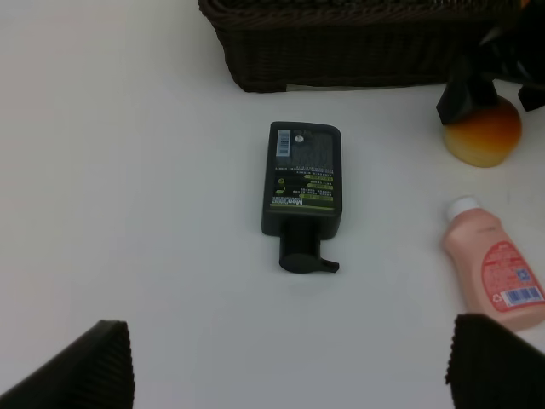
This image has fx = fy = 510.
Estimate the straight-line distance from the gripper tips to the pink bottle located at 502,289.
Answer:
11.7 inches.
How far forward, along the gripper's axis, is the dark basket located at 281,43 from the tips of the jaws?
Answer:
15.3 inches.
